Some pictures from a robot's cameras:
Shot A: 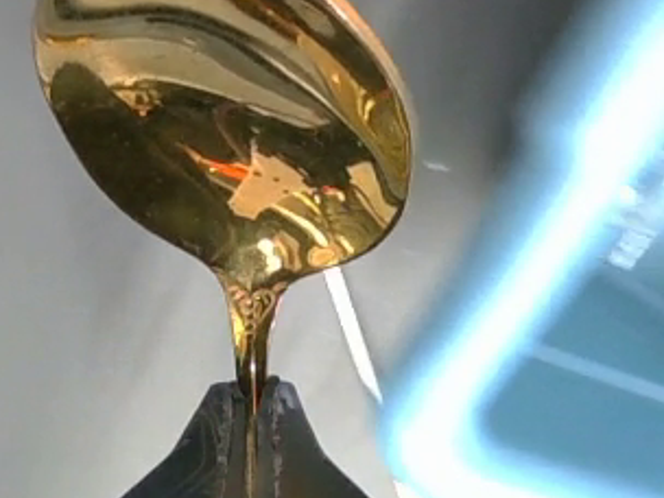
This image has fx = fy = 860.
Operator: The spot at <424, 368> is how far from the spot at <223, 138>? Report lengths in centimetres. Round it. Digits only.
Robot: 7
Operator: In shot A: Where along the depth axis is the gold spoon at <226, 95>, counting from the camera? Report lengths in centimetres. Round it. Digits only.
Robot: 12
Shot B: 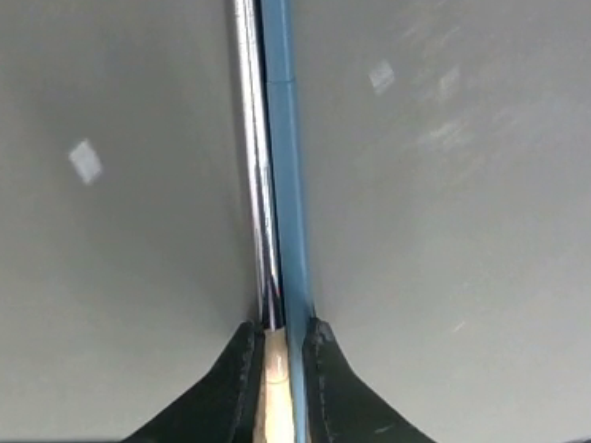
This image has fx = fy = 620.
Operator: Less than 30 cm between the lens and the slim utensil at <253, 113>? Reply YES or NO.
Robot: YES.
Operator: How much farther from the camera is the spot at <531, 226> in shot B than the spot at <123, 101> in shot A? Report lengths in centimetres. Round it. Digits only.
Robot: 3
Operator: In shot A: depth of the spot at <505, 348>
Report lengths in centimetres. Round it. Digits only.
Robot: 16
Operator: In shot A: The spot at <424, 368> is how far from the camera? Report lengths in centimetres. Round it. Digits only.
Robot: 16
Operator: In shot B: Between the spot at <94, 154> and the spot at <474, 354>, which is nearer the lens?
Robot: spot at <94, 154>
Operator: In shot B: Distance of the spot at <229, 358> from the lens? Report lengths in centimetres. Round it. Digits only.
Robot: 12
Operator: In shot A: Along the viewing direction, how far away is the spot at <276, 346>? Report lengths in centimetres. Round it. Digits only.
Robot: 28
